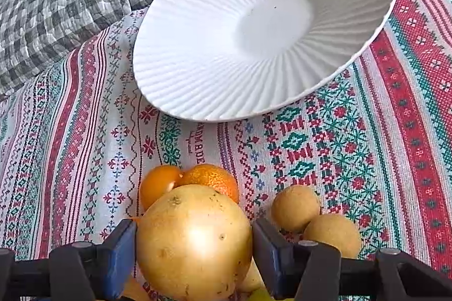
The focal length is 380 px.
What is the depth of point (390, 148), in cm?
18.1
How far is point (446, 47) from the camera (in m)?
0.179
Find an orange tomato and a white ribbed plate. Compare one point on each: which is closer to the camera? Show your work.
Orange tomato: pixel (159, 179), depth ≈ 24.2 cm
White ribbed plate: pixel (277, 6), depth ≈ 27.7 cm
Comparison: 24.2 < 27.7
Answer: orange tomato
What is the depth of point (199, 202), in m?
0.133
